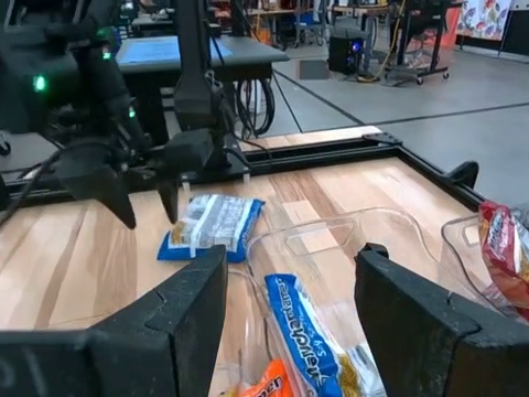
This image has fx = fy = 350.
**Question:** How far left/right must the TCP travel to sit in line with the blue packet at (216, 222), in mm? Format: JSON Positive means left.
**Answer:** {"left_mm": 68}

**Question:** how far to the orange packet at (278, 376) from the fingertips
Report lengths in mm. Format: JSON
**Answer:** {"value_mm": 134}

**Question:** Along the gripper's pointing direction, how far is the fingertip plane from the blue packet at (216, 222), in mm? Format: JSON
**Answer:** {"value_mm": 341}

